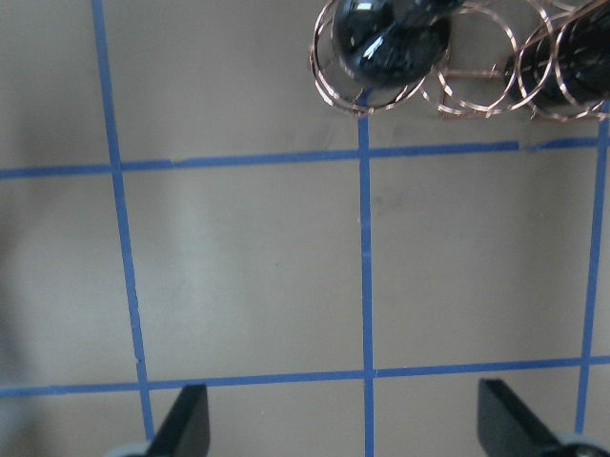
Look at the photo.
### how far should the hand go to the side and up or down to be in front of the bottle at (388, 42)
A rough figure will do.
Right 3 cm and up 16 cm

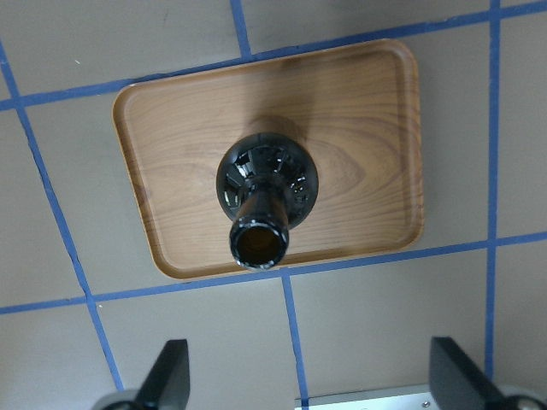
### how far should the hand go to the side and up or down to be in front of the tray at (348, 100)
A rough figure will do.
Right 6 cm and up 14 cm

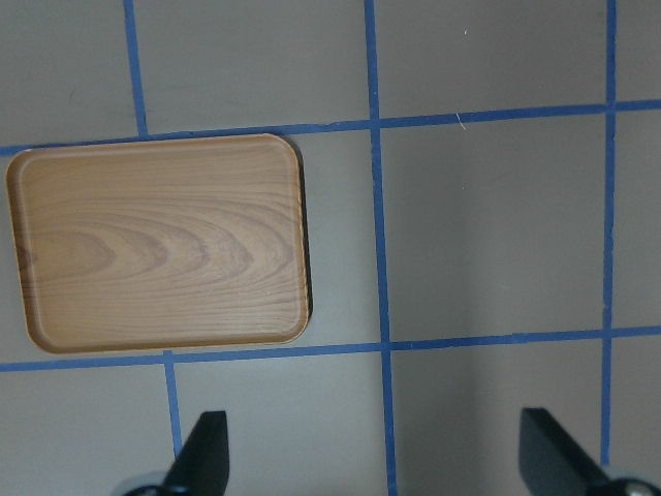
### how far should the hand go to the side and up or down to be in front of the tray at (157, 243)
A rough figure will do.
Left 20 cm and up 3 cm

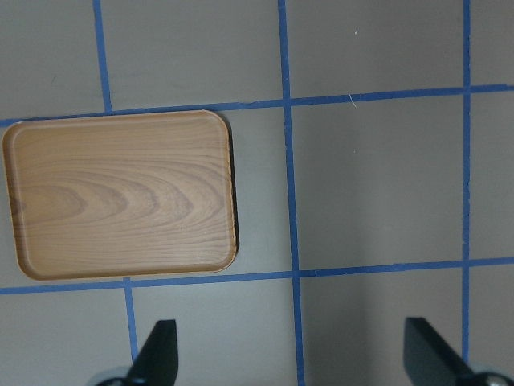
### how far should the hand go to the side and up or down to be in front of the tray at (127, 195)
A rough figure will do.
Left 20 cm and up 2 cm

